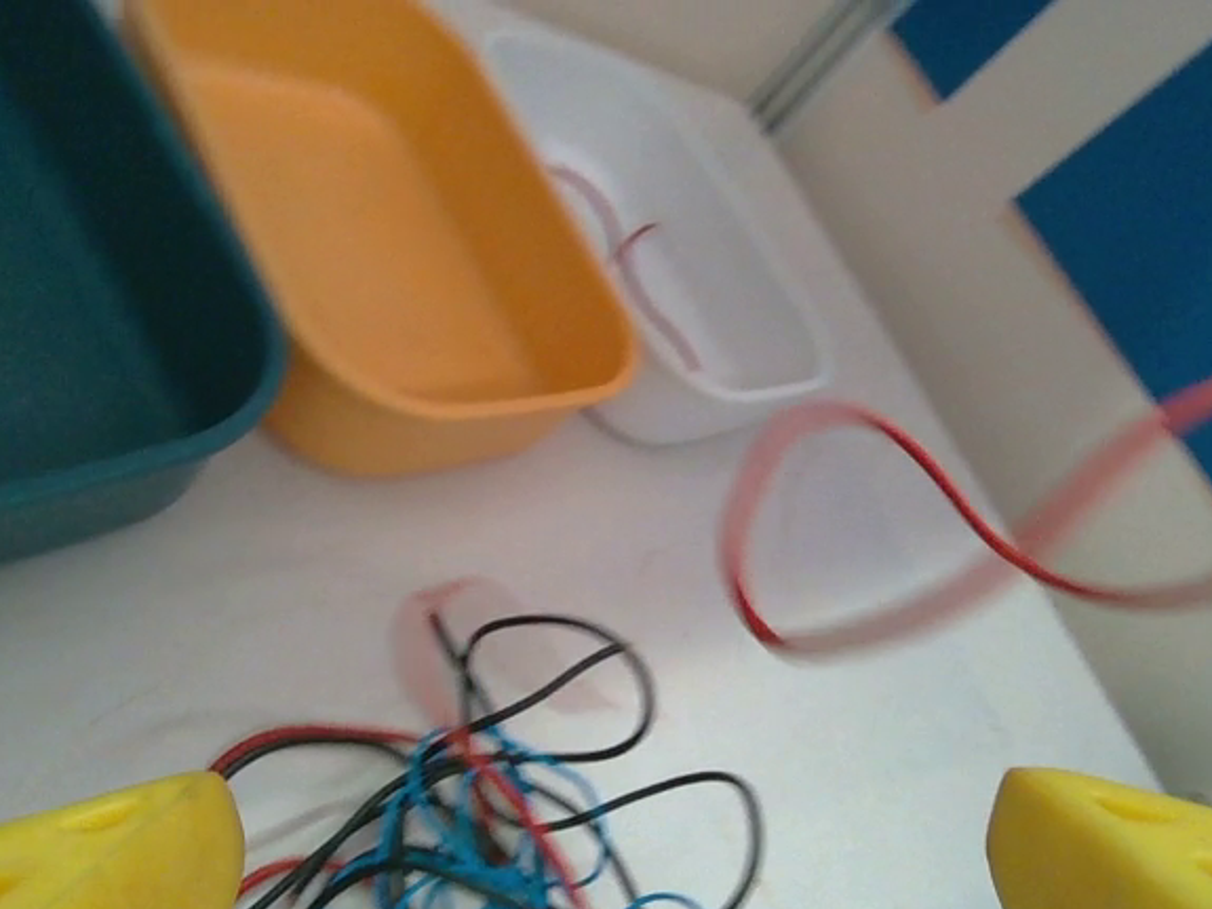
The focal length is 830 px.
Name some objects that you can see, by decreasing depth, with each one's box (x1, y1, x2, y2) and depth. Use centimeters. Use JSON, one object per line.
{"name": "red wire", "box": [613, 224, 702, 371], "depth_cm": 51.9}
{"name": "white plastic bin", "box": [485, 30, 830, 443], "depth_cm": 51.7}
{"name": "orange plastic bin", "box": [126, 0, 637, 475], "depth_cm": 39.3}

